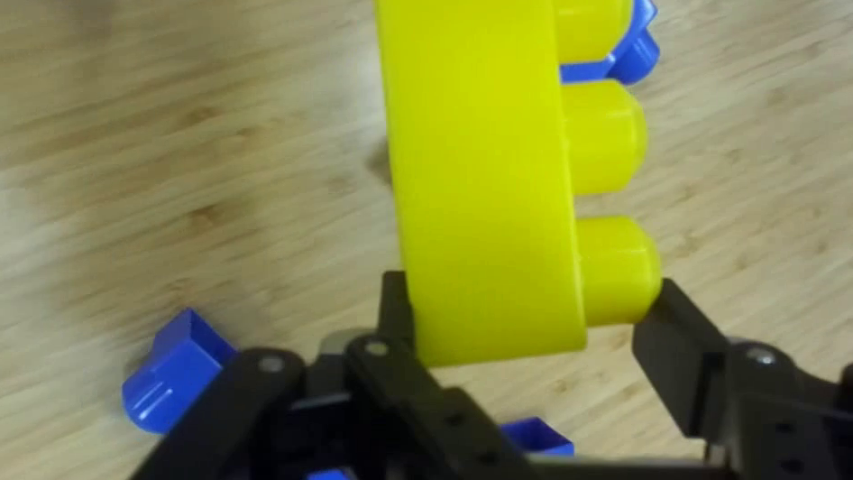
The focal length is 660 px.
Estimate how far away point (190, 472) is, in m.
0.089
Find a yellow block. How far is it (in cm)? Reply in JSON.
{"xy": [500, 6], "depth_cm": 13.0}
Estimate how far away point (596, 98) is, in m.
0.137
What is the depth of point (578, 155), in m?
0.135
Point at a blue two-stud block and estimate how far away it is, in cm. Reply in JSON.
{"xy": [633, 59], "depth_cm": 28.5}
